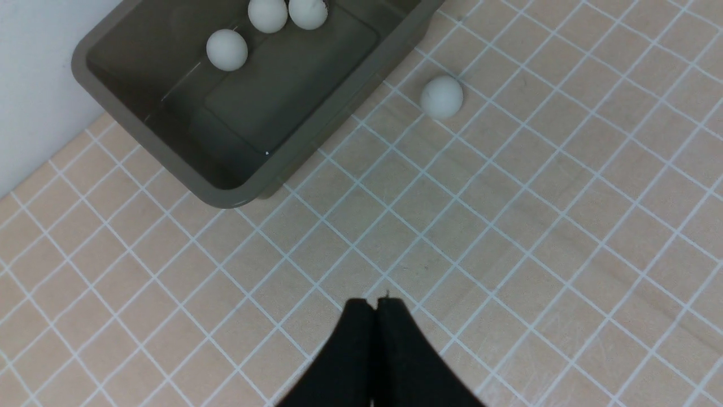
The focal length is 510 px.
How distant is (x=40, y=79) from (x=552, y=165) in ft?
1.542

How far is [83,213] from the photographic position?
503 mm

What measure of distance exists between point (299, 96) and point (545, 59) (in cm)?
24.2

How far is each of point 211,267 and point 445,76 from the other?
0.288 m

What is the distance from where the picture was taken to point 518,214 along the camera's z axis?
44.8 centimetres

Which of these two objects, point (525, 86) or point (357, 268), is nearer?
point (357, 268)

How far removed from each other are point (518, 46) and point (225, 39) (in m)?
0.286

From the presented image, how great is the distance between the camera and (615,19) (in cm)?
49.7

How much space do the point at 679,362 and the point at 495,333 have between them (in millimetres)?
139

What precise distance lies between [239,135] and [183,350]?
8.16 inches

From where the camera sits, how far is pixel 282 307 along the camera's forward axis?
1.468 feet

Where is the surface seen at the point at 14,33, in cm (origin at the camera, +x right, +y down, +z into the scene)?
(-29.0, -14.7, 42.2)

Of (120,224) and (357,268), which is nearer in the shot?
(357,268)

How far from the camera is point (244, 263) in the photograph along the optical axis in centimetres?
46.5

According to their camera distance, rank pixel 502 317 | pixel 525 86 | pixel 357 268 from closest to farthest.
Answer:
pixel 502 317, pixel 357 268, pixel 525 86

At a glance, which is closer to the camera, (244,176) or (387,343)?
(387,343)

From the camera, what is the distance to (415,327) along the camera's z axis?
100 mm

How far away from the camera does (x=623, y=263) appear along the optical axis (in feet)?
1.392

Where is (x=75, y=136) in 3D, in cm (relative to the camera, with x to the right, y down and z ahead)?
(-30.1, -7.7, 53.5)

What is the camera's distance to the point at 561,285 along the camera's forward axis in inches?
16.71

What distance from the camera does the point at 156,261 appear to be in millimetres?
477

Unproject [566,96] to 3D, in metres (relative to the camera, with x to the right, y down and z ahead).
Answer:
(0.189, -0.105, 0.477)

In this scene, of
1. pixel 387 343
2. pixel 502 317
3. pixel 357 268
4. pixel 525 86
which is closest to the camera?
pixel 387 343
